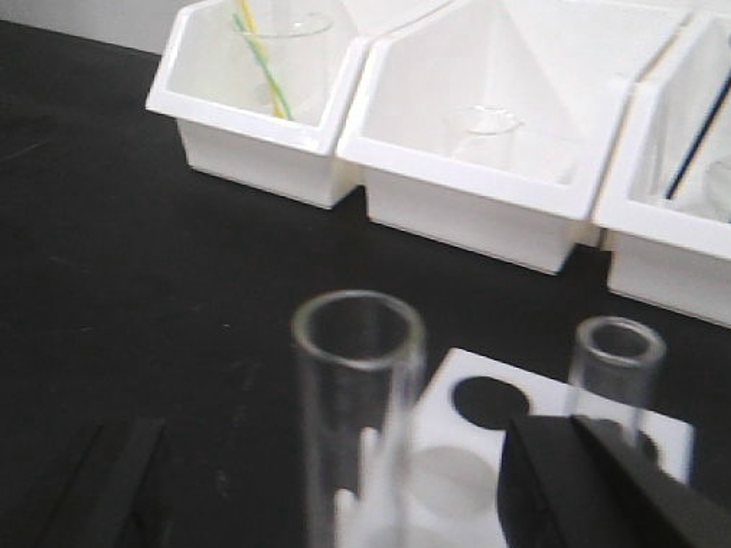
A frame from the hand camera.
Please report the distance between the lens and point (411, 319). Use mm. Approximately 106 mm.
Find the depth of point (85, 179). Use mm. Approximately 531 mm.
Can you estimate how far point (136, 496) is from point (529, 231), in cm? Approximately 36.2 cm.
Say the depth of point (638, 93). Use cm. Approximately 39.1 cm.
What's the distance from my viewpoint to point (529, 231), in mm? Approximately 426 mm.
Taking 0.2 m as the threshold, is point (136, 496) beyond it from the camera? No.
